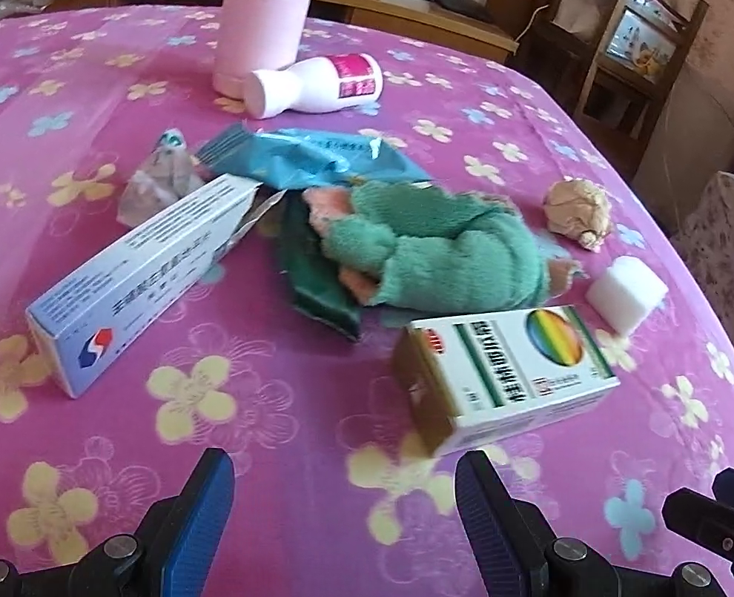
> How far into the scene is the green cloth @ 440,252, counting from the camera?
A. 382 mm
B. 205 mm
B
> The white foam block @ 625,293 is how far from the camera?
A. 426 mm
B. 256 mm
B
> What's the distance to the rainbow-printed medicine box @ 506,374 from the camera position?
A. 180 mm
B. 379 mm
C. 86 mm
A
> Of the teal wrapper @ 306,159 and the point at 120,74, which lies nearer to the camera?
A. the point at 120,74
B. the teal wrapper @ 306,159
B
